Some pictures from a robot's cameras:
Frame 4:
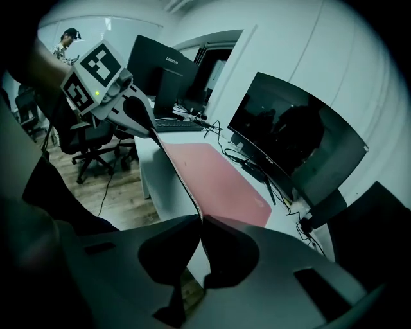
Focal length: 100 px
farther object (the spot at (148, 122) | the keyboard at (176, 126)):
the keyboard at (176, 126)
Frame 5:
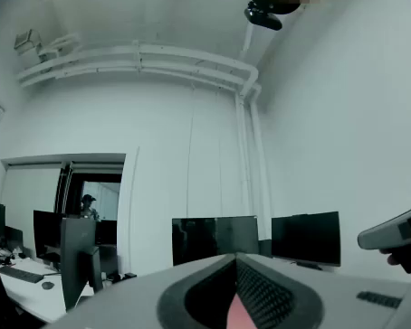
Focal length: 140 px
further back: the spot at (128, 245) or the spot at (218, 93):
the spot at (218, 93)
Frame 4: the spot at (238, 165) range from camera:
48.1 cm
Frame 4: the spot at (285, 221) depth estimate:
30.7 cm
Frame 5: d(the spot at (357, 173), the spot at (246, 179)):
90.4 cm
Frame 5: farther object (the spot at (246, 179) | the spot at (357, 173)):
the spot at (246, 179)
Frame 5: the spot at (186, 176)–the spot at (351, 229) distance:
135.4 cm
